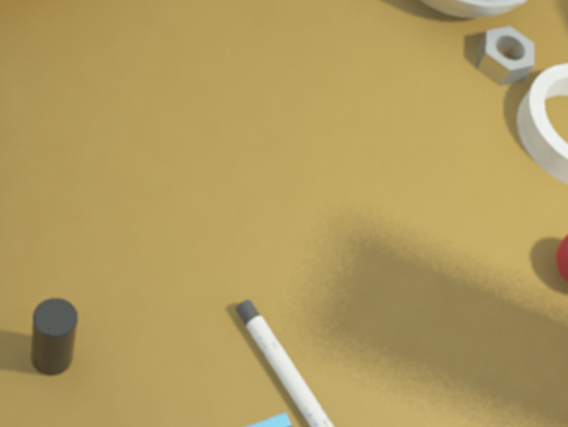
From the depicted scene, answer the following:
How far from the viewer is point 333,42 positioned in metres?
0.77

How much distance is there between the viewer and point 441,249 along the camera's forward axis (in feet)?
2.29

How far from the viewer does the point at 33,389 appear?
58.8 centimetres

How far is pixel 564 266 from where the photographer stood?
26.90 inches
